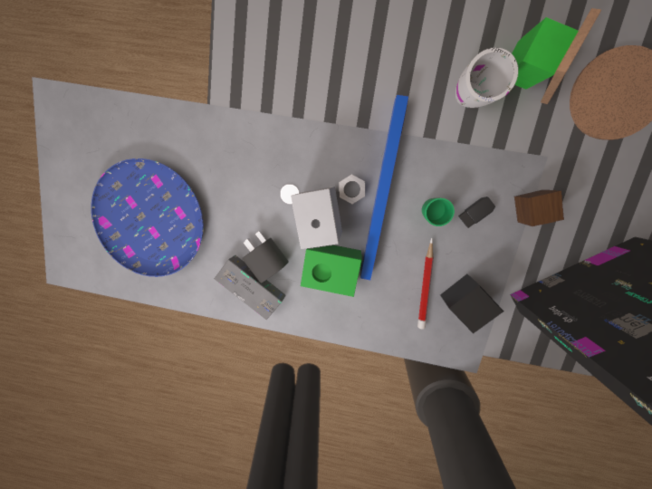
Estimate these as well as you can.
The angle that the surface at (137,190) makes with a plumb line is 90°.
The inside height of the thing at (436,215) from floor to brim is 28 mm.
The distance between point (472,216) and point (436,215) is 42 mm.
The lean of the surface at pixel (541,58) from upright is 90°.
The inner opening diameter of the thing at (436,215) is 30 mm.
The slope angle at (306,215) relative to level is 1°.
